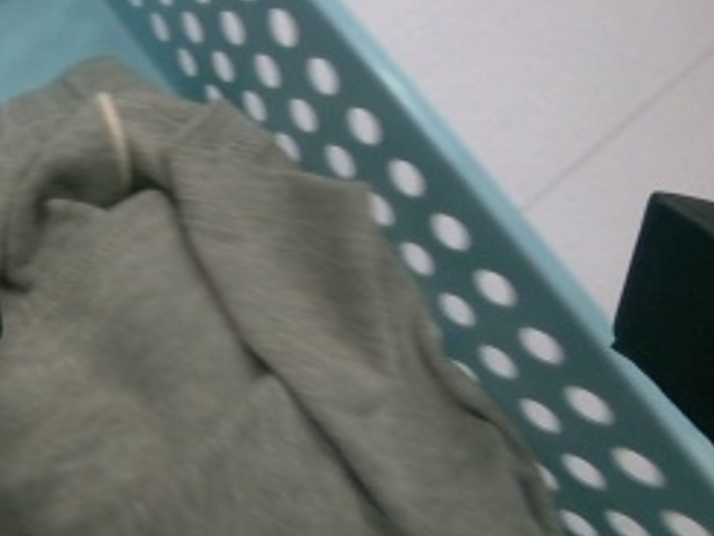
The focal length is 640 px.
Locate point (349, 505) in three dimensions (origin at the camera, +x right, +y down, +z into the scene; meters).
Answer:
(-0.002, 0.050, 0.134)

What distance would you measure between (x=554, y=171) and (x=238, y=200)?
0.446 feet

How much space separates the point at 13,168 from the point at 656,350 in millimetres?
132

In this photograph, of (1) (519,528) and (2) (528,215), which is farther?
(2) (528,215)

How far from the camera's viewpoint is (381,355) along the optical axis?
0.141 metres

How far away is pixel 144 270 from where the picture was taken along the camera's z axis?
13.4cm

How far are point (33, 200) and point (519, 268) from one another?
0.106 metres

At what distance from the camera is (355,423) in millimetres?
137

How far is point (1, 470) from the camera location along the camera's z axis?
109 millimetres

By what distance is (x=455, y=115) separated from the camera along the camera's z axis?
0.235m

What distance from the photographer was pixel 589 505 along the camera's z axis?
15.3 centimetres

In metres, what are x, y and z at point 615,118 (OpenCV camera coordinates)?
(0.096, -0.056, 0.256)

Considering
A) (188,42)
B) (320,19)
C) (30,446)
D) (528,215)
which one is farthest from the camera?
(528,215)

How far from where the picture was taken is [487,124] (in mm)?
238

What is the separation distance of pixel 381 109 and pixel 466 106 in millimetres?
111

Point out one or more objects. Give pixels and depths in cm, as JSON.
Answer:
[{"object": "light-blue basket", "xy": [457, 259], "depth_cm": 14.2}]

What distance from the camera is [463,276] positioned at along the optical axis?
0.144 metres

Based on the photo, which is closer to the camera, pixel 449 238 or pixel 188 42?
pixel 449 238
